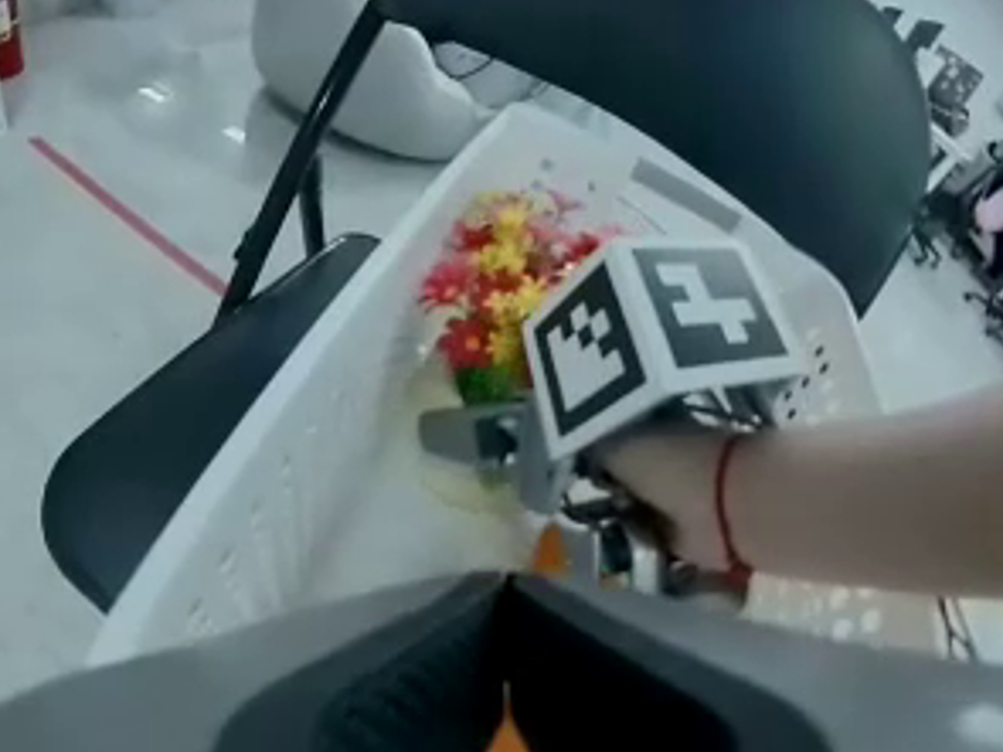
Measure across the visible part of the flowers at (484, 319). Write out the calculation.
Real size ≈ 10.9 cm
Endpoints: (453, 383), (541, 202)
Apparent size = √((541 - 453)² + (383 - 202)²) = 201 px
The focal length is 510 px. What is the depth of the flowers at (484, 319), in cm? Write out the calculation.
Distance from the camera = focal length · real size / apparent size = 510 · 10.9 / 201 = 27.7 cm
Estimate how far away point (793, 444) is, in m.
0.168
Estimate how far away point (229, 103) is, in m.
1.237
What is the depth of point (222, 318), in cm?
41.0
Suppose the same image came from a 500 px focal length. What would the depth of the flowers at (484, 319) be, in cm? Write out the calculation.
Distance from the camera = focal length · real size / apparent size = 500 · 10.9 / 201 = 27.1 cm
